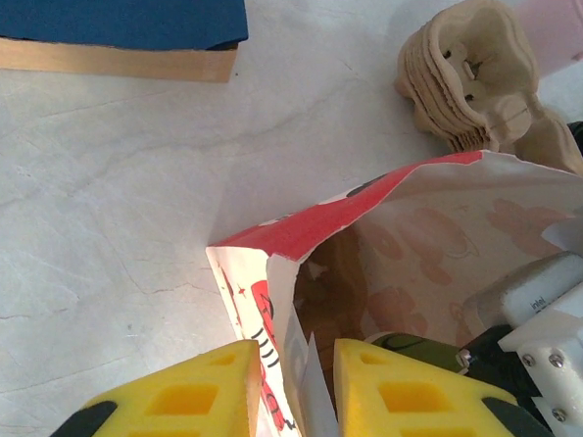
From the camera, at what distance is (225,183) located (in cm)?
33.9

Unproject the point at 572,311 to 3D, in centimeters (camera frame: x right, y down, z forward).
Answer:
(8.3, 2.7, 11.3)

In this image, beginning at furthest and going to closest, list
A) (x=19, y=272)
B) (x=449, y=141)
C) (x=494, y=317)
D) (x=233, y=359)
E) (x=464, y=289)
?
(x=449, y=141)
(x=19, y=272)
(x=464, y=289)
(x=494, y=317)
(x=233, y=359)

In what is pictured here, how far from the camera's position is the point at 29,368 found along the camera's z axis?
0.284m

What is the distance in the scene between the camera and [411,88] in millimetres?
344

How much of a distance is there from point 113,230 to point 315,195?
0.178 metres

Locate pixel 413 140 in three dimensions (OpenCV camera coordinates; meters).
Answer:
(0.128, -0.081, 0.400)

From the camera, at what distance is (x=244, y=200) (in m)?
0.342

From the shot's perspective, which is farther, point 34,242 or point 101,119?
point 101,119

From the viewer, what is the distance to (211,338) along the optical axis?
32.4 centimetres

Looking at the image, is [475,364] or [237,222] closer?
[475,364]

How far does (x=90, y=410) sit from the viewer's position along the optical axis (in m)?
0.061

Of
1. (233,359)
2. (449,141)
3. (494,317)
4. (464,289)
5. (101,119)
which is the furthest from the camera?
(449,141)

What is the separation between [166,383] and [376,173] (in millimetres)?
341

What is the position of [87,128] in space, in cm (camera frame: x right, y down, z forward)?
(-16.5, -7.3, 30.9)

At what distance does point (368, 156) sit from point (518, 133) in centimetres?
13.2

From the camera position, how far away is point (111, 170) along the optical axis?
12.28 inches

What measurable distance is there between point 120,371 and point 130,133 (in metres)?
0.192

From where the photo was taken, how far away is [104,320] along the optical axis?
11.87 inches

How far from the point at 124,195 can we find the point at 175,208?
0.041m

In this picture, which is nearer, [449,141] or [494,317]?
[494,317]

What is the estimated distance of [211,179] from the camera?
335 millimetres

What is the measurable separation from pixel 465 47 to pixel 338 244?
231 mm
